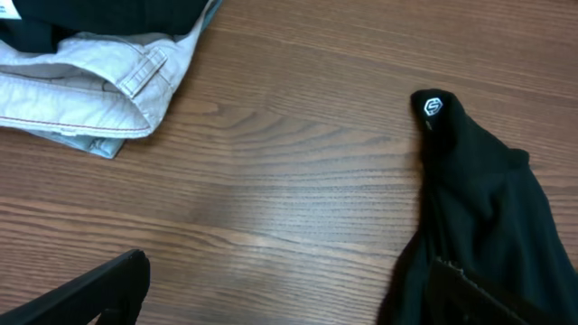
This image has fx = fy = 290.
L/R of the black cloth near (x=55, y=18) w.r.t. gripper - left
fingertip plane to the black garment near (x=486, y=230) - 135 millimeters
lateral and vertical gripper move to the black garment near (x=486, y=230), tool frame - 174 millimeters right, 95 millimeters down
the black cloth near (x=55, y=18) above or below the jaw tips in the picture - above
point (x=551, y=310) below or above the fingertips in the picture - below
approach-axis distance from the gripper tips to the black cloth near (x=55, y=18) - 144 millimeters
